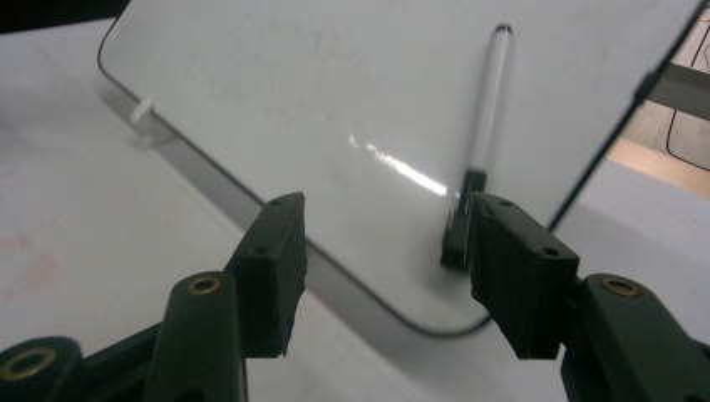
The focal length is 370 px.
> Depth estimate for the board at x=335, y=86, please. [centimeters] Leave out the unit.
21.8
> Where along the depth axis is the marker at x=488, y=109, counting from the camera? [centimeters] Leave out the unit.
17.8
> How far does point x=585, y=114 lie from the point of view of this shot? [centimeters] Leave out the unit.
16.1
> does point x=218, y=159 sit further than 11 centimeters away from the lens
yes
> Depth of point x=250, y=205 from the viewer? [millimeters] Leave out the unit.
258
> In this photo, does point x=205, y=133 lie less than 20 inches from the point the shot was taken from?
yes
